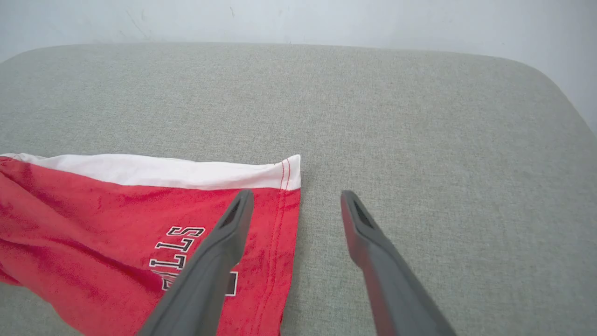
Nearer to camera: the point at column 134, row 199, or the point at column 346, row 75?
the point at column 134, row 199

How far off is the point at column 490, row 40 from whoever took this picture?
17.4 inches

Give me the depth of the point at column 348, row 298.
6.5 inches

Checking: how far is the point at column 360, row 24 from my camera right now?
18.4 inches

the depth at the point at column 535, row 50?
17.2 inches

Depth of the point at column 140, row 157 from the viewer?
8.9 inches

